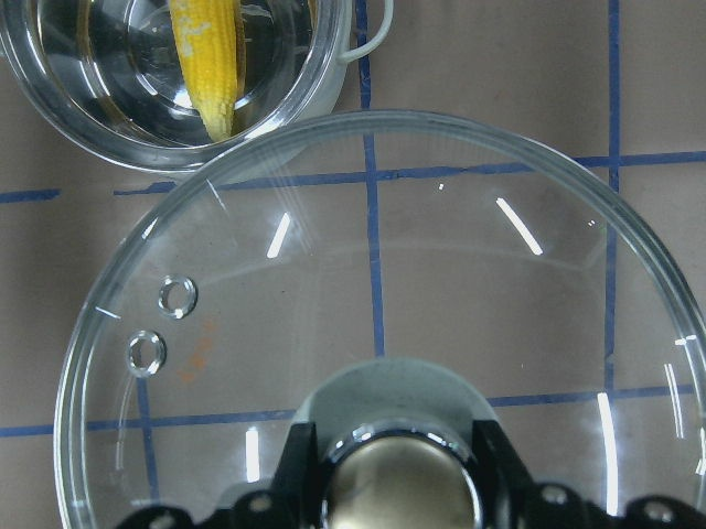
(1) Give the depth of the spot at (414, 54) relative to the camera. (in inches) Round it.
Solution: 19 inches
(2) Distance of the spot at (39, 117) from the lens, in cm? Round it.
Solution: 49 centimetres
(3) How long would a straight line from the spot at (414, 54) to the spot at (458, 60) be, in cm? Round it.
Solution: 4 centimetres
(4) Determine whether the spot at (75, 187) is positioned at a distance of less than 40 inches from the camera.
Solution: Yes
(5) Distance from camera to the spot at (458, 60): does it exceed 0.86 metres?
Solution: No
